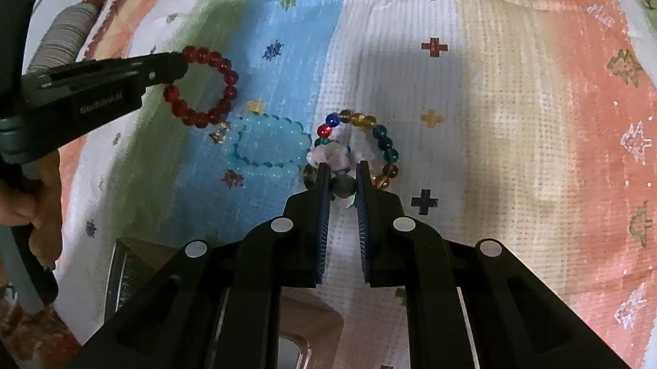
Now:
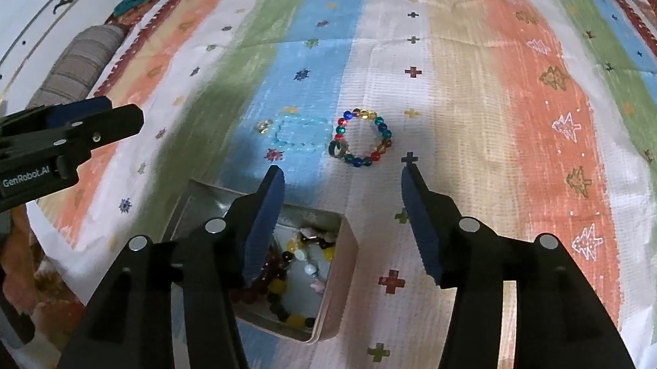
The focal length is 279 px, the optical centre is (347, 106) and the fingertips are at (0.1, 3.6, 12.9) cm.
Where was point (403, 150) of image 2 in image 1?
[415, 184]
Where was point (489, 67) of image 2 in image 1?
[545, 42]
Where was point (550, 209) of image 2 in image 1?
[604, 272]
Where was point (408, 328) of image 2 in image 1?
out of view
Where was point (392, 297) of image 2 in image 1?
out of view
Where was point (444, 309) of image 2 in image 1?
out of view
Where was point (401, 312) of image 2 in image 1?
out of view
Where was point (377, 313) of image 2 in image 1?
out of view
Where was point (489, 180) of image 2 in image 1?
[537, 234]
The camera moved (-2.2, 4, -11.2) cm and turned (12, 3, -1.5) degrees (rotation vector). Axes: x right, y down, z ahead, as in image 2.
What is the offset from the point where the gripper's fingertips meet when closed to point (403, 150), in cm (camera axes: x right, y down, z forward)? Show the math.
Same point in image 1: (415, 184)
Lens distortion: small
Corrected for the turn = (415, 184) rotated by (-12, -3, 1.5) degrees = (402, 252)
Shift in y = 252 - 150 = 102 px
Pixels from centre = 252 - 106 = 146 px
Depth = (focal length · move down - pixels from centre · move ahead) / shift = (279 · 4 - 146 · (-11.2)) / 102 = (1116 - (-1635.2)) / 102 = 2751.2 / 102 = 27.0 cm
Right of the camera ≈ 5.6 cm
Down from the camera ≈ 4.3 cm
From the fingertips = (right, down, depth) - fingertips = (5.6, 4.3, 27.0) - (0.1, 3.6, 12.9) = (5.5, 0.7, 14.1) cm
Between the fingers? no
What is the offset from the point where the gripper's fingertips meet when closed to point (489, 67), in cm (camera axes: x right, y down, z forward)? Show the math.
Same point in image 1: (545, 42)
Lens distortion: too large to triangulate
Depth by eye ≈ 31.1 cm
Right of the camera ≈ 17.7 cm
Down from the camera ≈ -4.9 cm
From the fingertips = (right, down, depth) - fingertips = (17.7, -4.9, 31.1) - (0.1, 3.6, 12.9) = (17.6, -8.5, 18.2) cm
Between the fingers? no
